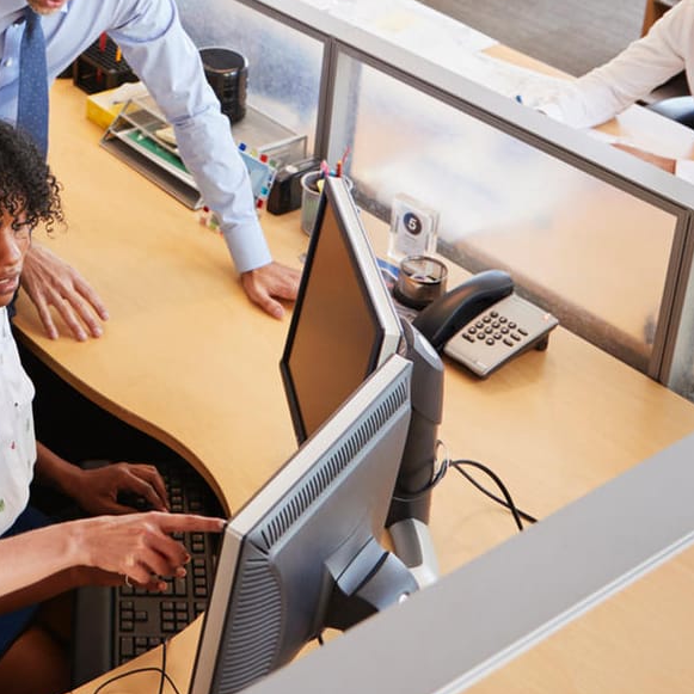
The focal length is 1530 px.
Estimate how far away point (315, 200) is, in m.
2.654
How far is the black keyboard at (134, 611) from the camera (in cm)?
202.0
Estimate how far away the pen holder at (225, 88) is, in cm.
284.0
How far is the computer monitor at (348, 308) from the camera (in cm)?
185.6
